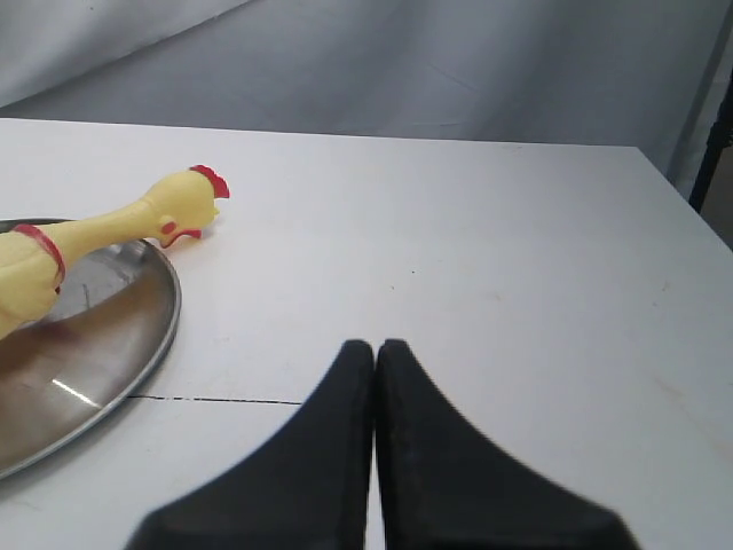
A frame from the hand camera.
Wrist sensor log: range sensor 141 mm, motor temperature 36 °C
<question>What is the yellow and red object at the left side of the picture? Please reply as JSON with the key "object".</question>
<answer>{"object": "rubber chicken"}</answer>
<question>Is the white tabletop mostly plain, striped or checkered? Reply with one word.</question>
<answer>Plain</answer>
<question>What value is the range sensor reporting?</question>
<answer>141 mm</answer>
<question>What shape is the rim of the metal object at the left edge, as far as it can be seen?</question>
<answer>Its visible rim is curved, like part of a circle.</answer>
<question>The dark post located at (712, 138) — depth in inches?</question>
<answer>39.4 in from the camera.</answer>
